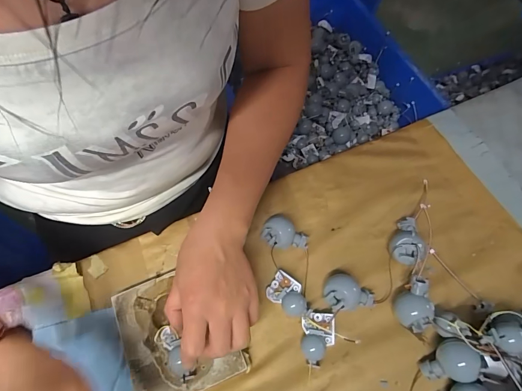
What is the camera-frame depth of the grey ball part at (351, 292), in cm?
36.0
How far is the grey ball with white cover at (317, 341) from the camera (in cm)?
34.3
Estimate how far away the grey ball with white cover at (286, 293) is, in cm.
36.3
